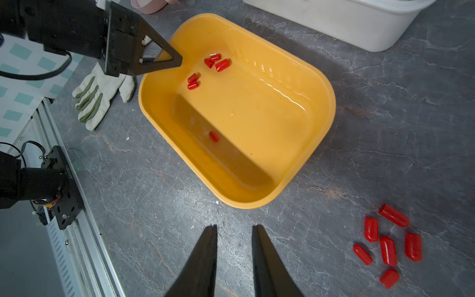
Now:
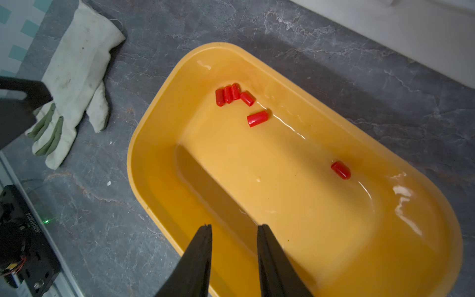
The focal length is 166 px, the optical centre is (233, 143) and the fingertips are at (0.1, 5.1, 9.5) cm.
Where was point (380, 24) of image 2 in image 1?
[307, 14]
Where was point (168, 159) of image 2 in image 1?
[169, 101]
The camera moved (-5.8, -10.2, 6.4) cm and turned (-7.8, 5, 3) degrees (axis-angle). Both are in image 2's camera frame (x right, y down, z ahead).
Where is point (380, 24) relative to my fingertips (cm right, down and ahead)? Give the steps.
Match in image 1: (307, 14)
Lens distortion: small
Corrected for the turn = (307, 14) rotated by (7.8, -5, -3) degrees = (290, -25)
Parallax in x = 290 - 380 = -90 px
Pixels from centre = 290 - 233 = 57 px
Depth = (focal length * move right - pixels from centre * move ahead) / parallax = (166 * (-5.8) - 57 * 6.4) / (-90) = (-962.8 - 364.8) / (-90) = -1327.6 / (-90) = 14.8 cm
Right of the camera: about 13.1 cm
Down from the camera: about -9.9 cm
From the fingertips = (right, down, depth) - fingertips = (13.1, -9.9, 14.8) - (0.1, 5.1, 9.5) = (13.0, -15.0, 5.3) cm
Is that point where the fingertips would close? no
